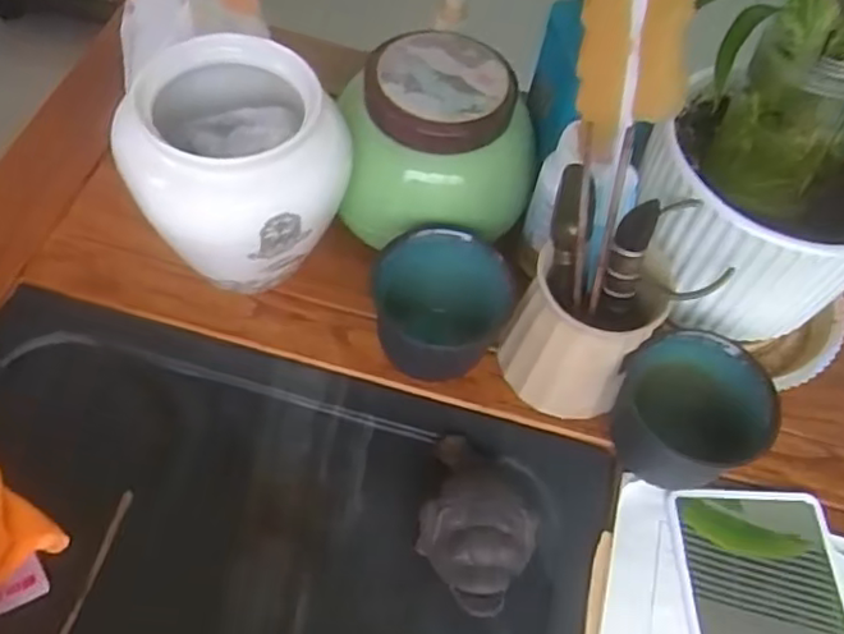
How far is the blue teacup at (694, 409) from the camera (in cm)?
41.9
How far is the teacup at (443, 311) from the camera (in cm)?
44.4
